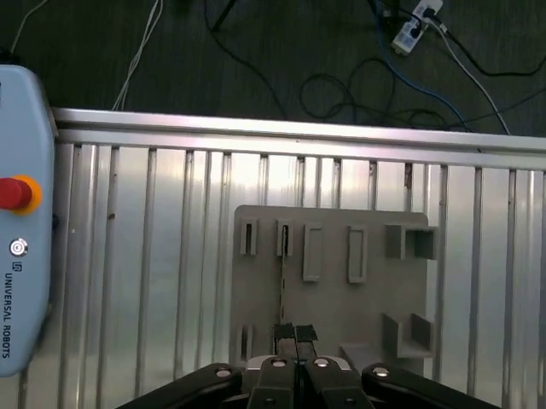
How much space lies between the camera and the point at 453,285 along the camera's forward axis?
36.7cm

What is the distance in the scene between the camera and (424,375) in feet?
1.19

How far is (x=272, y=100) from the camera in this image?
1.20 m

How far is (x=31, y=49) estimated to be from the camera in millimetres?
1191

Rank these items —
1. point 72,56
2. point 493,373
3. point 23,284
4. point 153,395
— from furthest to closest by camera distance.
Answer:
point 72,56 → point 493,373 → point 23,284 → point 153,395

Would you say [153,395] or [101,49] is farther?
[101,49]

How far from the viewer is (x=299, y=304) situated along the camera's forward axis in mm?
352

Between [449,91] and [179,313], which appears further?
[449,91]

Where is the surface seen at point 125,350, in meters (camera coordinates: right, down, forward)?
(-0.153, 0.149, 0.352)

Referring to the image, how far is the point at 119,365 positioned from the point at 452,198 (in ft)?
1.32

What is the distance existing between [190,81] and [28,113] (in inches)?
37.43

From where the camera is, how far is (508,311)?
1.212 ft

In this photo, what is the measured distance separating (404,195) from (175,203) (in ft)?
0.82

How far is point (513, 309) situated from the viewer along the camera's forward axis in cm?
36.9

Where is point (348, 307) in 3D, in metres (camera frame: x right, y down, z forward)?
(0.081, 0.103, 0.355)

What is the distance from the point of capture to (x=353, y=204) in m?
0.37

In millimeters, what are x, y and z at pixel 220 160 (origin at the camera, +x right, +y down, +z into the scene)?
(-55, -53, 364)

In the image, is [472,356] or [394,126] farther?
[394,126]

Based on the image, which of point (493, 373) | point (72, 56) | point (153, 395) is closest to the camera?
point (153, 395)

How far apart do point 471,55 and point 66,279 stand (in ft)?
4.79

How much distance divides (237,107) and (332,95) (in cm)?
34.2

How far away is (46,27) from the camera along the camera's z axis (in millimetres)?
1197

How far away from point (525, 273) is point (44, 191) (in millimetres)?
507
